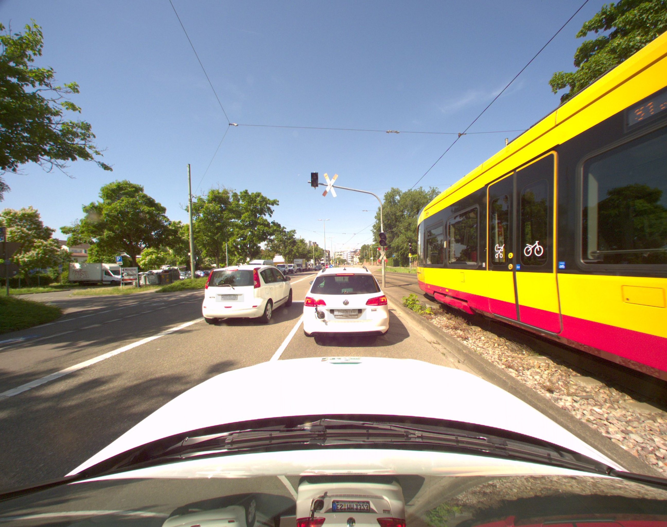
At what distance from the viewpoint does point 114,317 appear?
8.76 meters

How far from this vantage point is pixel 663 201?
212 cm

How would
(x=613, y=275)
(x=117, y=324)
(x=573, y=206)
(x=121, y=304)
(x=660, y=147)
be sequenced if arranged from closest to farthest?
(x=660, y=147), (x=613, y=275), (x=573, y=206), (x=117, y=324), (x=121, y=304)

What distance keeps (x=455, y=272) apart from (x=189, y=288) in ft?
67.0

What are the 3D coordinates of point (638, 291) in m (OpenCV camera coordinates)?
(2.76, 0.26, 2.29)

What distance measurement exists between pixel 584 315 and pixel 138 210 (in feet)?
91.1

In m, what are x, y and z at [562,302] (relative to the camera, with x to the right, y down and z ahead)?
(2.80, 0.50, 3.12)

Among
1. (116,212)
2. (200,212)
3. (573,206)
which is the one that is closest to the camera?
(573,206)

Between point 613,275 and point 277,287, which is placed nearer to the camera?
point 613,275

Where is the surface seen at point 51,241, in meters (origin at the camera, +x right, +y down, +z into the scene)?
(-33.89, -2.38, 29.48)

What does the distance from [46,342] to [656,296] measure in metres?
10.1

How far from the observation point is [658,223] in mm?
2152

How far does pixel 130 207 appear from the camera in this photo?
21316 mm

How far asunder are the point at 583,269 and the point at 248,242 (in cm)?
3400

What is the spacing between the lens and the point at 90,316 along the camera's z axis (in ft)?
30.7

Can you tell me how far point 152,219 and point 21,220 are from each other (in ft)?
68.3

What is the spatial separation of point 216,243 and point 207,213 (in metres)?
2.88

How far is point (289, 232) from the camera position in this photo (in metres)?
56.7

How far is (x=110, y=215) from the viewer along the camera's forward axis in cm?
1971

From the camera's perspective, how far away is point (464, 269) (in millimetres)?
5562

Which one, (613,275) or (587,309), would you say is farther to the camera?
(587,309)

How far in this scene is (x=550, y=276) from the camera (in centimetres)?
325

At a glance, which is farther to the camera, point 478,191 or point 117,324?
point 117,324
